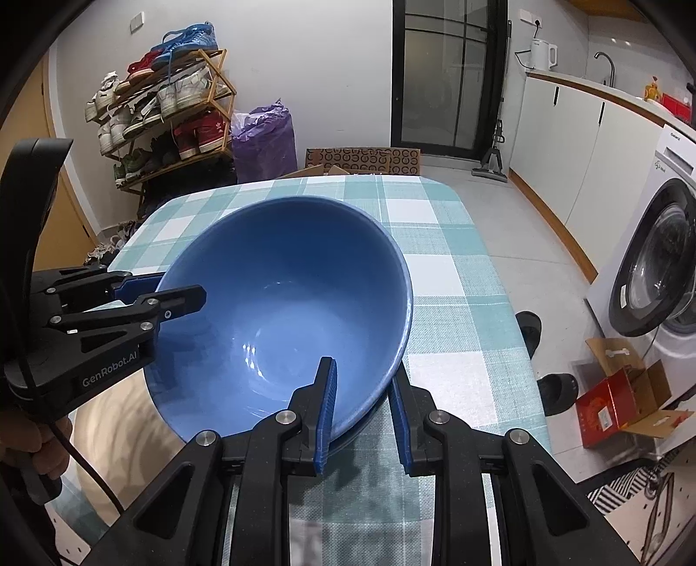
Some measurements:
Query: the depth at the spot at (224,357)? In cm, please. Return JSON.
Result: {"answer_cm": 18.3}
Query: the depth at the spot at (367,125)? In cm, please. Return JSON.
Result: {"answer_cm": 95.7}
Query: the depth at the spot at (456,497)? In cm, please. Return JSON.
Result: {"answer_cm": 4.8}
